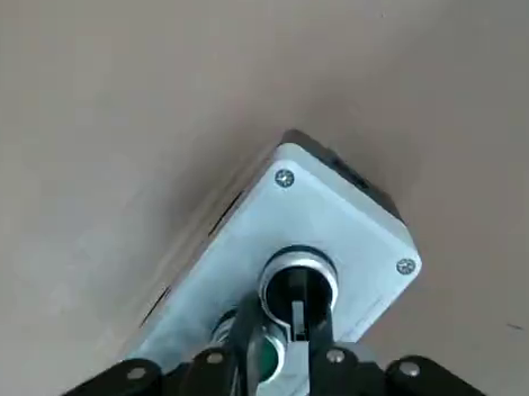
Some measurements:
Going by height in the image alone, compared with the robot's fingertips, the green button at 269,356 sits lower.
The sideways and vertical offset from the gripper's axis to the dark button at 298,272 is 0.4 centimetres right and 1.5 centimetres up.
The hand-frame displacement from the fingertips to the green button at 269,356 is 0.7 centimetres left, 1.7 centimetres down and 0.2 centimetres forward.
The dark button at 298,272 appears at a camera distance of 15.7 centimetres.
